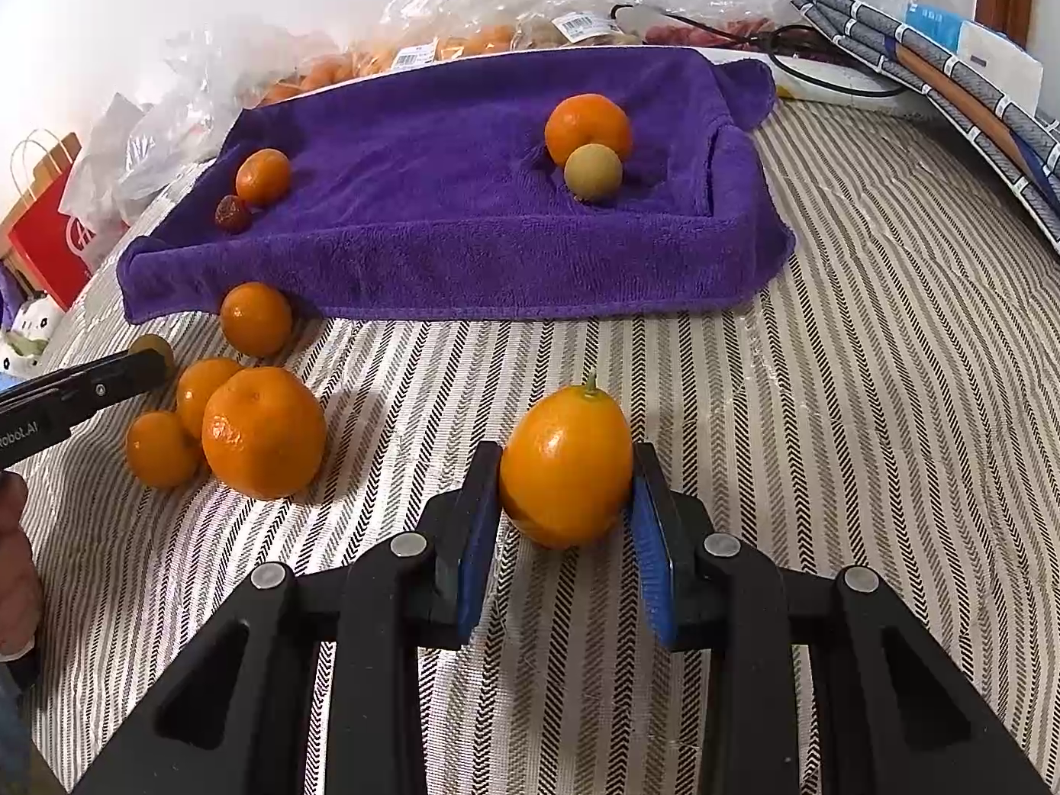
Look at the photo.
- If the dark red fruit at x=233, y=213 were dragged vertically to the bottom of the photo, would the bottom-left quarter contain it? Format: JSON
- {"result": "yes"}
- If the dark red fruit at x=233, y=213 drifted to the left in the image and the yellow-green fruit at x=593, y=172 didn't move, would the two get closer horizontally? Format: JSON
- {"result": "no"}
- If the two objects were actually the same size, which would look smaller in the image, the dark red fruit at x=233, y=213 or the oval orange kumquat at x=565, y=476? Format: JSON
- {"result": "the dark red fruit"}
- Suppose the dark red fruit at x=233, y=213 were placed in the oval orange kumquat at x=565, y=476's spot. Would it appear larger in the camera image than it does now? Format: JSON
- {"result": "yes"}
